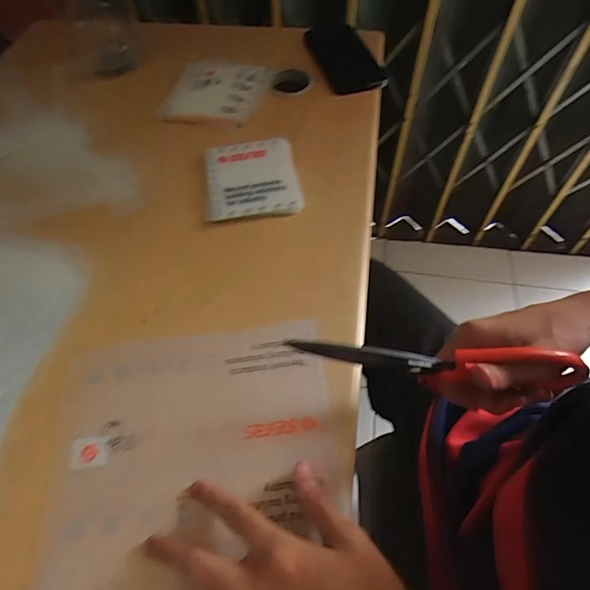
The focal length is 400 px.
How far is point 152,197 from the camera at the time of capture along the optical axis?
43.7 centimetres

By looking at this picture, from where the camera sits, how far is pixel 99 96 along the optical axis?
512mm

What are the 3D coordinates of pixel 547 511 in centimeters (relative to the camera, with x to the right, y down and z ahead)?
(18.4, 15.8, 29.0)

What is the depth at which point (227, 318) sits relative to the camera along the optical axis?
1.191ft

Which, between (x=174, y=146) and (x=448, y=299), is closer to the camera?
(x=174, y=146)

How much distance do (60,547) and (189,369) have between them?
0.472 ft

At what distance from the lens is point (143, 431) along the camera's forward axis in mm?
307

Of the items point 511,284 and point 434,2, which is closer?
point 434,2

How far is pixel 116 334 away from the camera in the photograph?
13.78 inches

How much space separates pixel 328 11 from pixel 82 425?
0.925 meters

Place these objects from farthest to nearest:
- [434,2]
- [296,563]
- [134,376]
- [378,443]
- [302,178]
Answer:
[434,2]
[378,443]
[302,178]
[134,376]
[296,563]

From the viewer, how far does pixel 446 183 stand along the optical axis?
1148 mm

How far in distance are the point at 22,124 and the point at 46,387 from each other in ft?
1.266

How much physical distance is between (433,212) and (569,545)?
45.03 inches

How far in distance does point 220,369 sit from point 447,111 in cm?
93.8

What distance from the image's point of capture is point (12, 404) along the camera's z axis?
317 millimetres

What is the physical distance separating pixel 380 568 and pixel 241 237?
0.296m

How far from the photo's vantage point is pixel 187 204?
0.426 meters

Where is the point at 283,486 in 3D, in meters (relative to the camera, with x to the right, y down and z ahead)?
(-0.008, 0.137, 0.284)

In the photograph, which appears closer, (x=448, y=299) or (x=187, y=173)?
(x=187, y=173)

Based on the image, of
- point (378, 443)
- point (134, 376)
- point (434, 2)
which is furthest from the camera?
point (434, 2)

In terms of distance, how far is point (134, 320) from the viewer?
0.357 m

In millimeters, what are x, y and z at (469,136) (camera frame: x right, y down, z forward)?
(443, -404, 1012)
